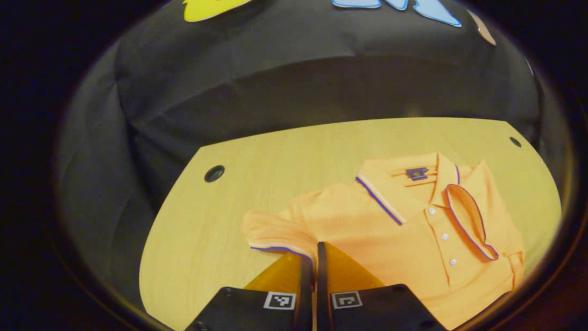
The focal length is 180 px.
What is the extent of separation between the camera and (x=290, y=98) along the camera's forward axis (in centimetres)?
39.1

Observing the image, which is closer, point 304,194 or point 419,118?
point 304,194

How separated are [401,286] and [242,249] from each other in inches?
8.27

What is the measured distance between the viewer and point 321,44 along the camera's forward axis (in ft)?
0.978

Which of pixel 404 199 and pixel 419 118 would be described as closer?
pixel 404 199

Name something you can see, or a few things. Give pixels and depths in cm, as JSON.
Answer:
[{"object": "pale wood-grain table", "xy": [248, 190], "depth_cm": 30.1}]

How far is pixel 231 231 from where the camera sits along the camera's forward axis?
9.39 inches

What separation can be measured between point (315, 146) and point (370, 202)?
181 millimetres

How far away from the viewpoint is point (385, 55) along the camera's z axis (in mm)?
287

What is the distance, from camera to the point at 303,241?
14.4 cm

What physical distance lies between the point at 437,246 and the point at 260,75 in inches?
19.63

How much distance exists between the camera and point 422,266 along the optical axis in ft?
0.401

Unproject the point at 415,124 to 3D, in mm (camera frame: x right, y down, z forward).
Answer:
(293, -120, 336)

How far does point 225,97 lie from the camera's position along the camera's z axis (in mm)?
412

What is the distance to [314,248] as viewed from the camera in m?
0.130

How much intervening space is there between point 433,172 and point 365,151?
13.4cm

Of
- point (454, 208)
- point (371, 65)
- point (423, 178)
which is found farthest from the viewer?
point (371, 65)

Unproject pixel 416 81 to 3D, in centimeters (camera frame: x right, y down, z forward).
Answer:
(30.1, -25.2, 30.5)
